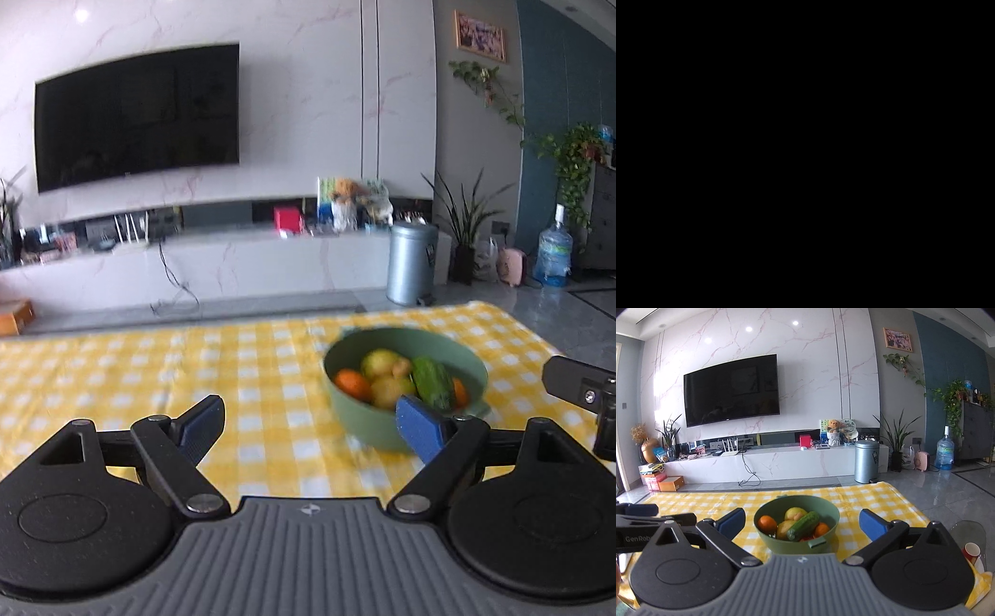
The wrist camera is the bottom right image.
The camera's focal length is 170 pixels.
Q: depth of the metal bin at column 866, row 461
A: roughly 162 centimetres
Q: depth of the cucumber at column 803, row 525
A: roughly 33 centimetres
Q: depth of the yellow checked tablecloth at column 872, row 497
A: roughly 60 centimetres
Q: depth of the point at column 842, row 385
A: roughly 187 centimetres
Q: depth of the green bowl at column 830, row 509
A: roughly 44 centimetres
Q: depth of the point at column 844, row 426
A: roughly 197 centimetres
